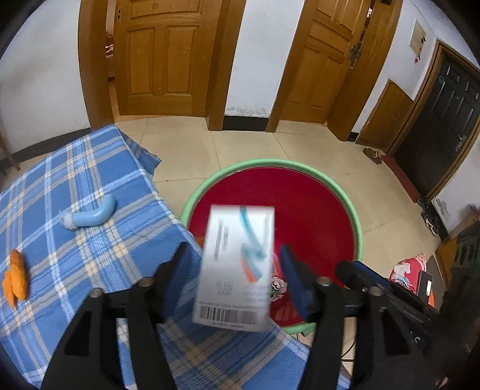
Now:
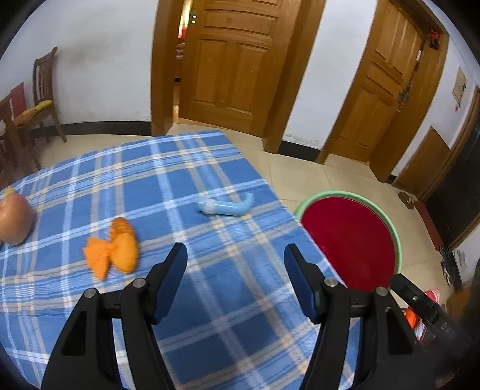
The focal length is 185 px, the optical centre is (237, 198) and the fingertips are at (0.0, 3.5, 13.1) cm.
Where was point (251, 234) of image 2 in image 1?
[110, 245]
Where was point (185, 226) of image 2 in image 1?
[57, 246]
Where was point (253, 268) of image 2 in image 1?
[109, 289]
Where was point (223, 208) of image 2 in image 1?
[81, 220]
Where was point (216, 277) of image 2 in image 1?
[76, 301]
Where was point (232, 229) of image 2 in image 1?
[92, 243]
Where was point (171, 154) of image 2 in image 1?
[59, 167]
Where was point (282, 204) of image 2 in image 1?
[155, 196]
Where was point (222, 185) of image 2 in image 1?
[93, 190]
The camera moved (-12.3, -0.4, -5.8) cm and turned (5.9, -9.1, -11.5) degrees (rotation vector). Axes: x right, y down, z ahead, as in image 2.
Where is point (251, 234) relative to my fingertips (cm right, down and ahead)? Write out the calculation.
In image 1: (110, 245)
Lens distortion: too large to triangulate
Depth ≈ 21.5 cm
Right of the camera = (x − centre x) × depth ÷ focal length = (251 − 237) × 21.5 ÷ 185 = 1.6 cm
Down from the camera = (y − centre y) × depth ÷ focal length = (234 − 198) × 21.5 ÷ 185 = 4.2 cm
Offset = (right, down, depth) − fingertips = (1.6, 4.2, 21.5) − (0.0, 3.5, 13.1) = (1.6, 0.7, 8.4) cm
Between the fingers? no
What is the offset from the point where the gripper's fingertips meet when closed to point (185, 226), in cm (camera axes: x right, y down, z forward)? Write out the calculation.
In image 1: (57, 246)
Lens distortion: too large to triangulate
Depth ≈ 20.5 cm
Right of the camera ≈ -6.0 cm
Down from the camera ≈ 3.2 cm
Offset = (right, down, depth) − fingertips = (-6.0, 3.2, 20.5) − (0.0, 3.5, 13.1) = (-6.0, -0.3, 7.4) cm
Between the fingers? no
